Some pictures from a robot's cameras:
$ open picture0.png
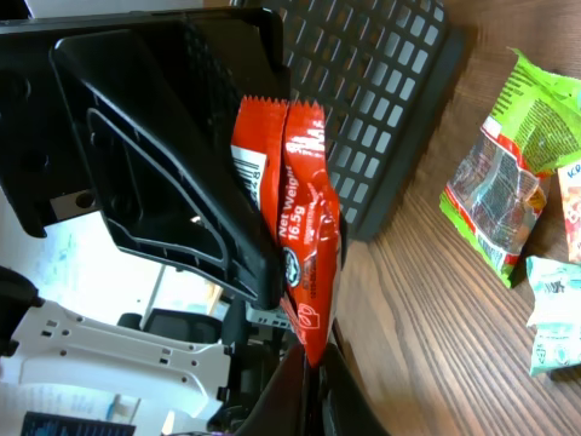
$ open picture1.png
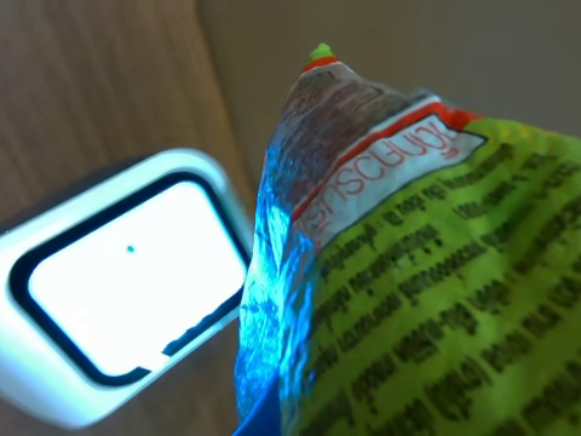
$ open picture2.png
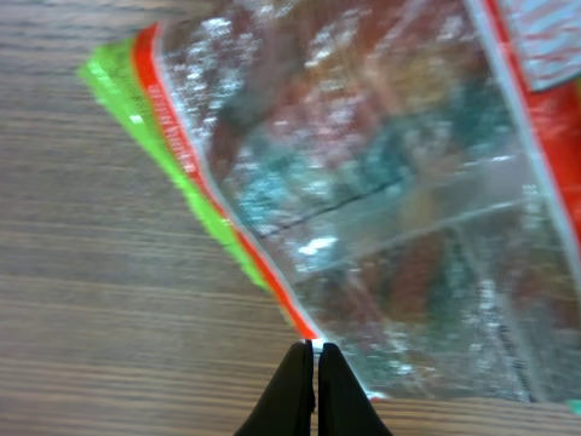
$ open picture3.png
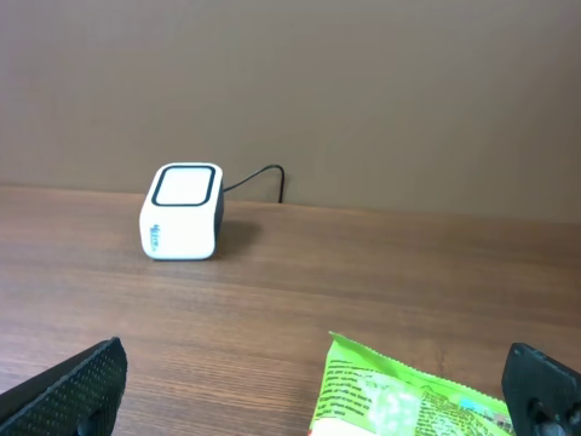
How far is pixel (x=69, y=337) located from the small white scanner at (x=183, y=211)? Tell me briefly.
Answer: 175 mm
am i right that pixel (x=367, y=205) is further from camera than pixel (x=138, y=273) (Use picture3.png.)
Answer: Yes
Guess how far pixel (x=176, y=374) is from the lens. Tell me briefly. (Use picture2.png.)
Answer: Maybe 175 mm.
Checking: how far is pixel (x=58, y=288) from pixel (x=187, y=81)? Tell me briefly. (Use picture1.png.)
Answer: My estimate is 167 mm.
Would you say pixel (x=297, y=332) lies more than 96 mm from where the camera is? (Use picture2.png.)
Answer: Yes
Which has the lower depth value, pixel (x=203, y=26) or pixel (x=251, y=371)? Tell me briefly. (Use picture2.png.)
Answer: Pixel (x=203, y=26) is in front.
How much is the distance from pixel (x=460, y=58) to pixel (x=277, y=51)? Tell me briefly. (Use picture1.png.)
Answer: They're about 115 mm apart.
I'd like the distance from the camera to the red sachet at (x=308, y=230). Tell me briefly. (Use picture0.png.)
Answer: 77 mm from the camera.
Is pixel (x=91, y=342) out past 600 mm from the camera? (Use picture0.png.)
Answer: No
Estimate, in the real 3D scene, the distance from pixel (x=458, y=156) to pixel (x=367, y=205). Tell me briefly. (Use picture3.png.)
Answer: roughly 156 mm
